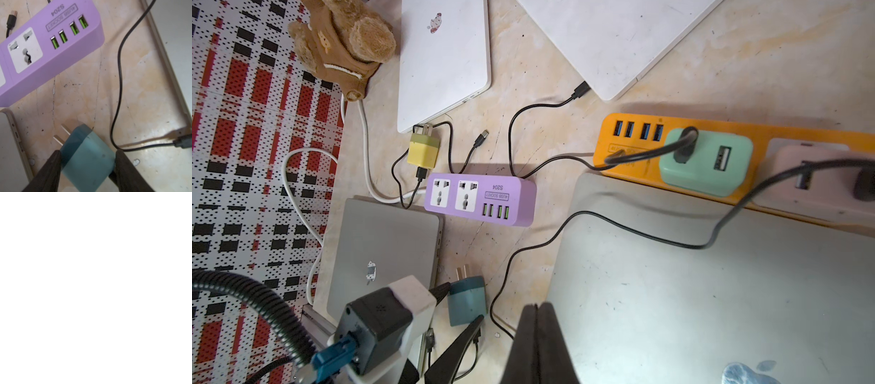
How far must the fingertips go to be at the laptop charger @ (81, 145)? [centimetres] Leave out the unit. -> 1.4
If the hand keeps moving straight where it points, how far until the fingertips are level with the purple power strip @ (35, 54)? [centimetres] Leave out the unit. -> 4.8
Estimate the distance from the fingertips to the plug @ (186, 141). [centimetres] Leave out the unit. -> 8.5
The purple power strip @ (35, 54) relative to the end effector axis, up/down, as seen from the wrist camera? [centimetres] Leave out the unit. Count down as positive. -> -7.3
